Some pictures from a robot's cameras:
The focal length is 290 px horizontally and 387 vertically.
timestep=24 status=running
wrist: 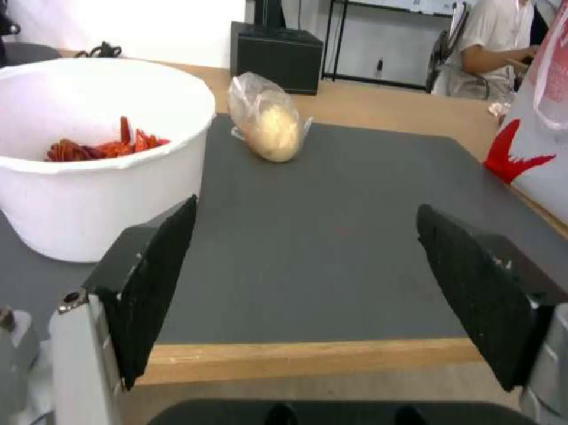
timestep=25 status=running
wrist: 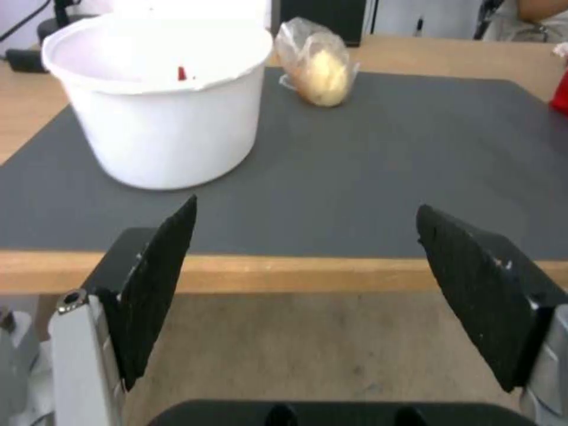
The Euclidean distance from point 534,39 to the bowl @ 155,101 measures 2376 millimetres.
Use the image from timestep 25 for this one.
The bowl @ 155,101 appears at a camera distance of 236 millimetres.
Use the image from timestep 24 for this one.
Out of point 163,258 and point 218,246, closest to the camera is point 163,258.
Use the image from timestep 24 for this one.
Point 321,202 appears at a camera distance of 393 millimetres.
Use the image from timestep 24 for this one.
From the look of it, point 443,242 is 103 millimetres from the camera.
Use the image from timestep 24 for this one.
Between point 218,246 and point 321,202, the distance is 152 millimetres.
